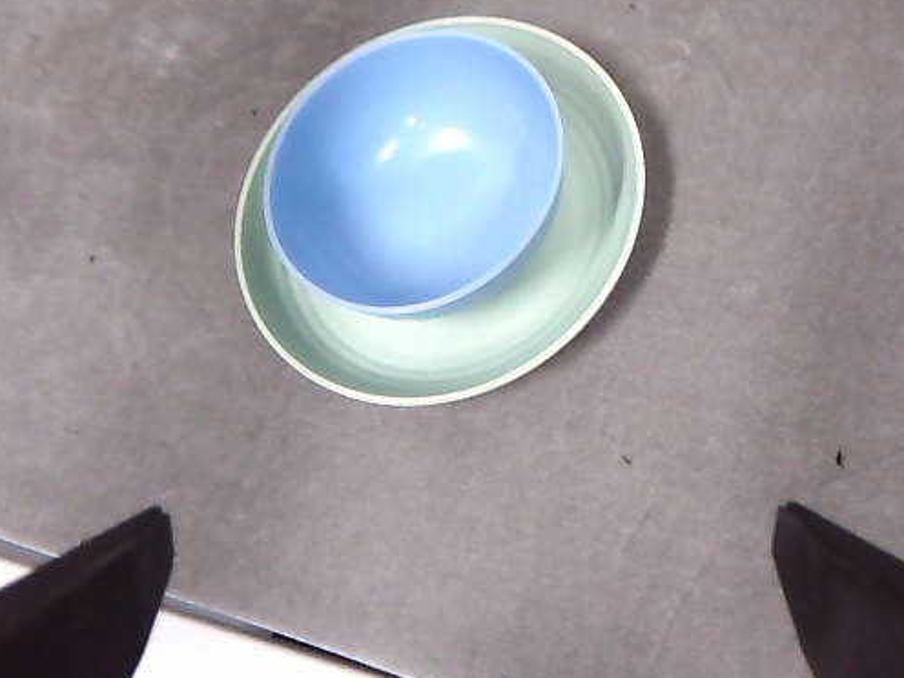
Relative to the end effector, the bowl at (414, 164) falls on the left.
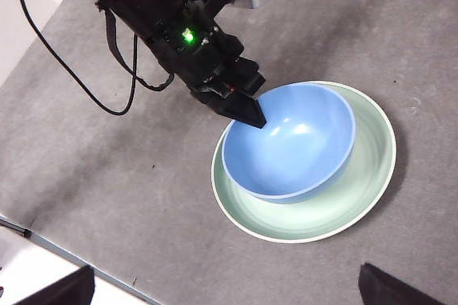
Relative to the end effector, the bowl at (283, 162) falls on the right.
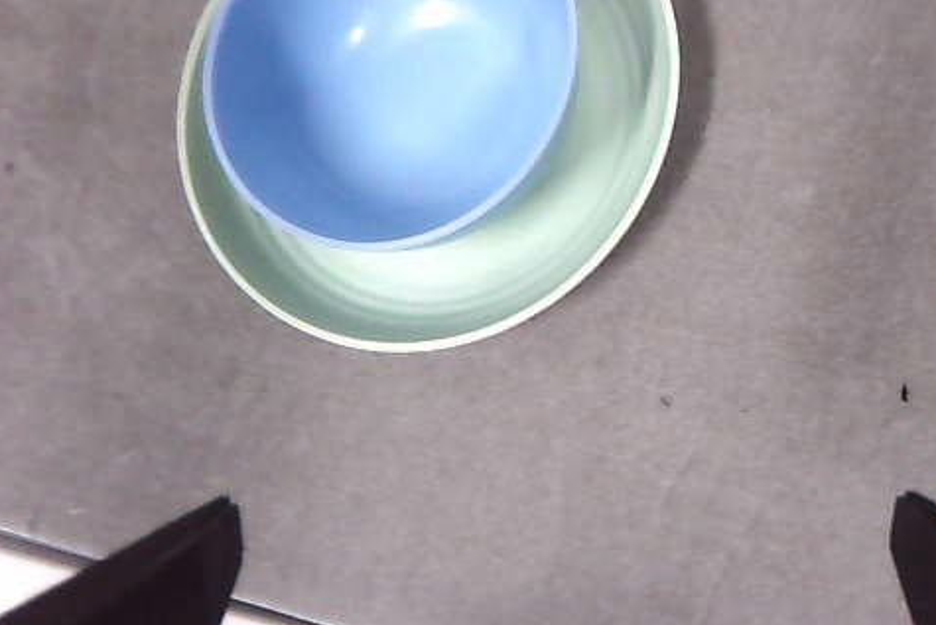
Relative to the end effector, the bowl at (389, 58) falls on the left.
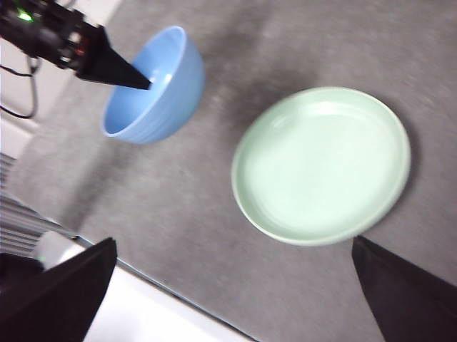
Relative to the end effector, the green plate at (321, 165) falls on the right.
